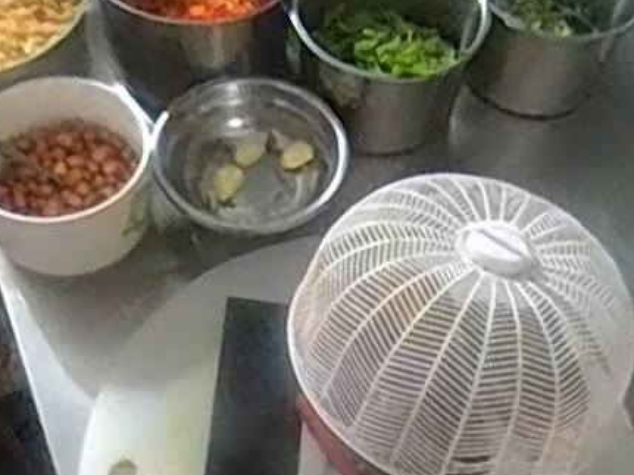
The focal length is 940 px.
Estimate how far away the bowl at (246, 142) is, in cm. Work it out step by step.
Edge pixels: (151, 156), (349, 156)
Actual span ≈ 16.2 cm
Span in pixels = 349 - 151 = 198 px
Depth = focal length · actual span / span in pixels = 940 · 16.2 / 198 = 76.9 cm
